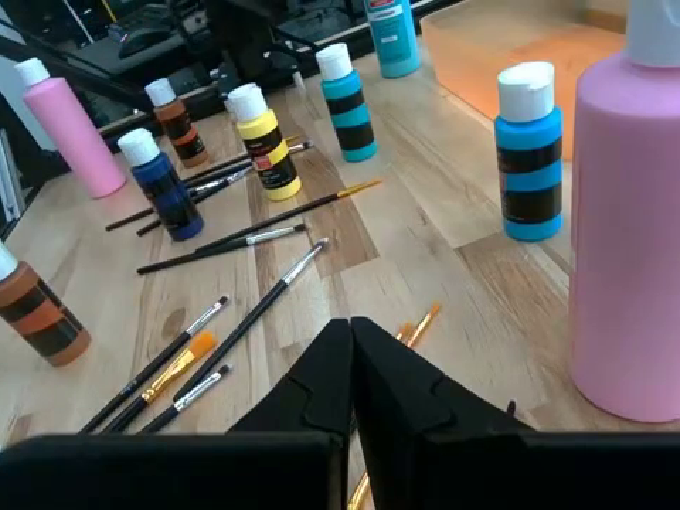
Prompt: Pulling the white cap at (527, 78) to centre it in the picture: is the trailing edge its right or left side?
Response: right

Prompt: A box must be placed so both the yellow bottle at (257, 121) and the white cap at (527, 78) are to its right in the image. Which one should it sit just beside, the yellow bottle at (257, 121) or the white cap at (527, 78)?
Response: the yellow bottle

Prompt: If the tall pink bottle at (50, 98) were moved to exactly where the white cap at (527, 78) is, would it look smaller in the photo?
Response: no

Prompt: For a person facing the camera, which one is on their left, the tall pink bottle at (50, 98) or the yellow bottle at (257, 121)?
Response: the yellow bottle

Prompt: Which side should I shove the tall pink bottle at (50, 98) from, right or left, so it slides out of the frame across the more distant side edge?
Response: left

Prompt: Which statement about distance from the camera is true: the tall pink bottle at (50, 98) is nearer or the white cap at (527, 78) is nearer?
Response: the white cap is nearer

